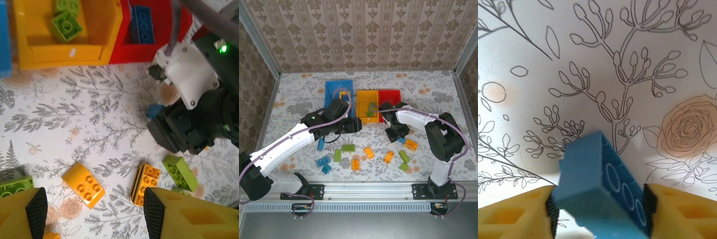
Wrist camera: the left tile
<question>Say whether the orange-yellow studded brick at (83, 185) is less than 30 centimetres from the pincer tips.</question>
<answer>Yes.</answer>
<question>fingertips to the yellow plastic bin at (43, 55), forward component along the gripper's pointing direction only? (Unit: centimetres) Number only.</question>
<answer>17.3</answer>
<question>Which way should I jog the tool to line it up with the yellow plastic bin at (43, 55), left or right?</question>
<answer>left</answer>
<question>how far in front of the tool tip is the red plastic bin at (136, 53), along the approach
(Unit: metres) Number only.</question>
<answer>0.236</answer>
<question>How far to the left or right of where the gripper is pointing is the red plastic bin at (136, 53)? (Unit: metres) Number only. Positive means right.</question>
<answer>0.062</answer>
